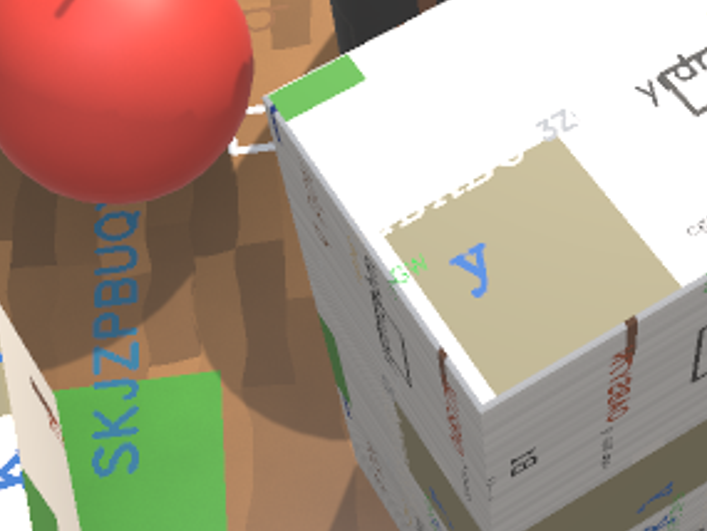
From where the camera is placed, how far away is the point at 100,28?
39.5 centimetres

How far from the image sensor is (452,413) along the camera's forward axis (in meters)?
0.256

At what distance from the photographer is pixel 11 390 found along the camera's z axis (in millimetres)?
361

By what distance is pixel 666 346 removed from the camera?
25.5 cm

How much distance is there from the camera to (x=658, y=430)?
28.4cm

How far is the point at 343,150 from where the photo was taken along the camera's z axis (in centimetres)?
26.2

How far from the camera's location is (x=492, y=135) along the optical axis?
260 mm

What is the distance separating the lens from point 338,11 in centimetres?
42.5
